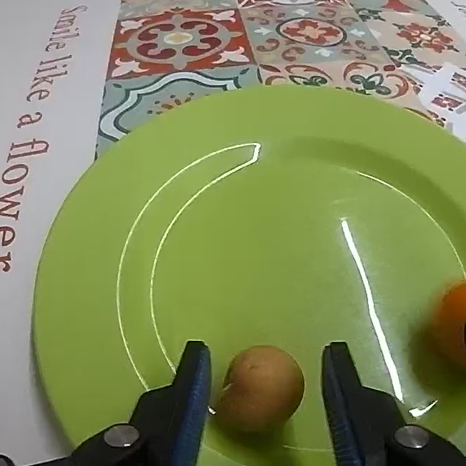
### What would you say the width of the brown fruit at <261, 394> is? Measure in cm.
The width across the brown fruit at <261, 394> works out to 2.5 cm.

### The green plate at <300, 220> and the brown fruit at <261, 394>: distance? Measure in cm.
The real-world distance between the green plate at <300, 220> and the brown fruit at <261, 394> is approximately 9.2 cm.

### What's farther from the viewpoint: the green plate or the brown fruit at <261, 394>?
In terms of distance to the camera, between the green plate and the brown fruit at <261, 394> the larger belongs to the green plate.

